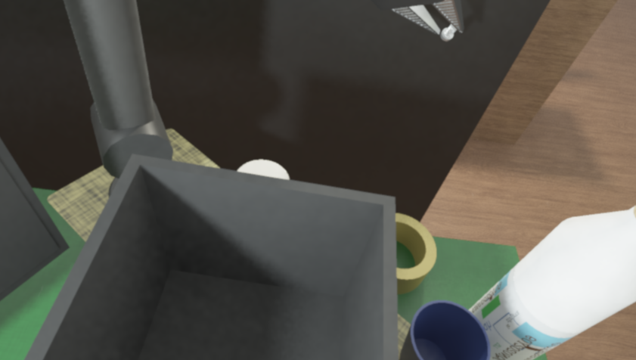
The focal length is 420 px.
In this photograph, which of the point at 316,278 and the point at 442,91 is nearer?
the point at 316,278

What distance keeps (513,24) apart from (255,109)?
1.680 feet

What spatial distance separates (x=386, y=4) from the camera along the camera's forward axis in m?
0.58

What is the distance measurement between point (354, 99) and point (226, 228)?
0.48 metres

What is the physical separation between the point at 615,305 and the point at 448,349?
218 millimetres

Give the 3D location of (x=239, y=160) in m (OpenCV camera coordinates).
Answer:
(-0.193, -0.047, 1.031)

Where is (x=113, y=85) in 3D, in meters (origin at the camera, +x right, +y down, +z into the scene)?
(-0.209, -0.097, 0.432)

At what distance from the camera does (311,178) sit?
106.8 cm

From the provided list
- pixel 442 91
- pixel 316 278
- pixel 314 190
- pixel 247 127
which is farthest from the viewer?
pixel 247 127

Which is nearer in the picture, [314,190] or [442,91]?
[314,190]

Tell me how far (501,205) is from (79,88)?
5.423ft

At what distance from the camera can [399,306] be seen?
22.95 inches

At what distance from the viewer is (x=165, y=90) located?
87.3cm

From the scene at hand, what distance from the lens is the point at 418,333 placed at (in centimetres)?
54.3

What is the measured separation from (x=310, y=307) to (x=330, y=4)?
49.0cm

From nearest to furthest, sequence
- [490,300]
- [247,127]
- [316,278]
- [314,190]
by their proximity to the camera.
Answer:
[314,190] < [490,300] < [316,278] < [247,127]

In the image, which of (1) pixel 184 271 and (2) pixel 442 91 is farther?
(2) pixel 442 91

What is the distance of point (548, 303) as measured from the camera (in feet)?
1.34

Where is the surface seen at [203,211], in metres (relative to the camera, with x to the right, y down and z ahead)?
(-0.123, 0.034, 0.451)

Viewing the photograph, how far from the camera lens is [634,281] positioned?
35.6cm

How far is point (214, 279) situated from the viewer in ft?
1.86

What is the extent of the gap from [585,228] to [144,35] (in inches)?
29.62

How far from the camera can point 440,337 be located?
21.27 inches
